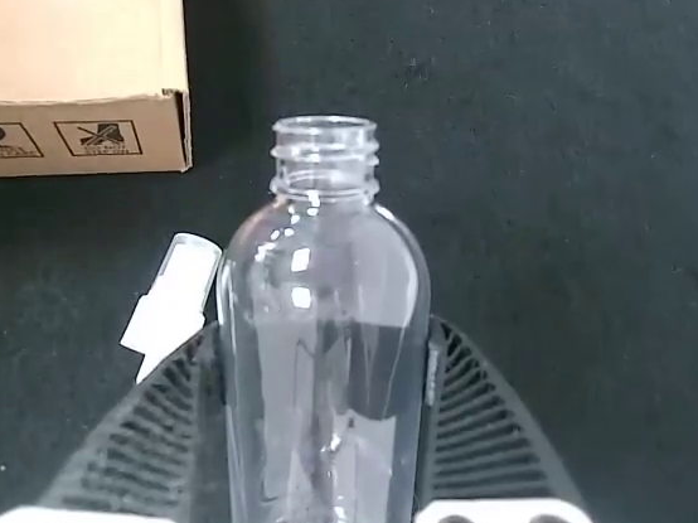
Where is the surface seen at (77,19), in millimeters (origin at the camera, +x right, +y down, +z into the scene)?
(-104, -92, 217)

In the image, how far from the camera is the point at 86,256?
0.197 m

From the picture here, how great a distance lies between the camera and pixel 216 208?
8.27 inches

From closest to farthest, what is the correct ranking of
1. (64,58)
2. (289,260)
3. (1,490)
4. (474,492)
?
(474,492) → (289,260) → (1,490) → (64,58)

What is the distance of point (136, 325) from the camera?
18.9 centimetres

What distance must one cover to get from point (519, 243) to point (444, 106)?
6.5 cm

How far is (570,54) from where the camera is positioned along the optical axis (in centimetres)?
25.7

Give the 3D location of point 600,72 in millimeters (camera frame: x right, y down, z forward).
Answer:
(111, -83, 257)

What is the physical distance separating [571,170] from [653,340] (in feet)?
0.247

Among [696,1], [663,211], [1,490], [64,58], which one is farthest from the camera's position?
[696,1]

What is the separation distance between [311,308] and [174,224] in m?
0.098

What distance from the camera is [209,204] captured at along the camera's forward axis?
0.210 meters

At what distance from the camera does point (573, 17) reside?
0.863ft

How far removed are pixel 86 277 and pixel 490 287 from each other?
14.8 cm

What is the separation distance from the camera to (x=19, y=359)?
0.184m

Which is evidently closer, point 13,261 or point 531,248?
point 13,261

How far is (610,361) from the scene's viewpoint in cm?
22.5

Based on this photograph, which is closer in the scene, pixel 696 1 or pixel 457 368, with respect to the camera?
pixel 457 368

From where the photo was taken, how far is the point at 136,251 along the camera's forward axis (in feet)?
0.657

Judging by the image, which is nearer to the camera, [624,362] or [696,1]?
[624,362]

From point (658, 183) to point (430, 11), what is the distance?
0.122 m

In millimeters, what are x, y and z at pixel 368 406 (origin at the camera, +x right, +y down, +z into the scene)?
(5, 34, 135)

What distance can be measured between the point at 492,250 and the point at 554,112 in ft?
0.229
